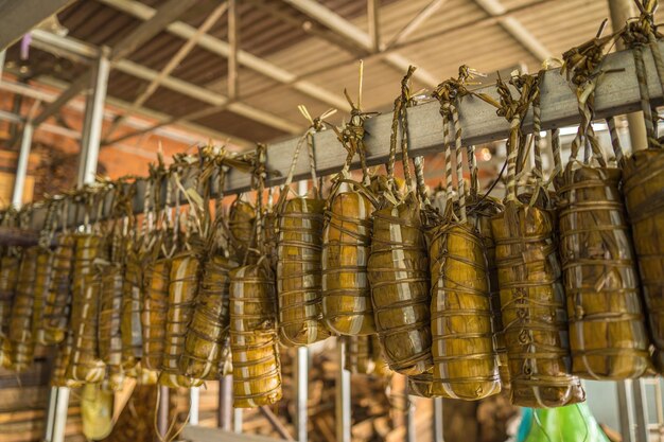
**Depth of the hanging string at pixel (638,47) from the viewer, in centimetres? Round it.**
approx. 65 centimetres

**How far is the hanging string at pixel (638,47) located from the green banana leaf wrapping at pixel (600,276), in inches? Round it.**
approx. 9 inches

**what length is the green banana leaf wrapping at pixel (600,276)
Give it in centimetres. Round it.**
approx. 19 centimetres

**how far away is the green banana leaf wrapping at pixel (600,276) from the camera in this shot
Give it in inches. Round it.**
approx. 23 inches

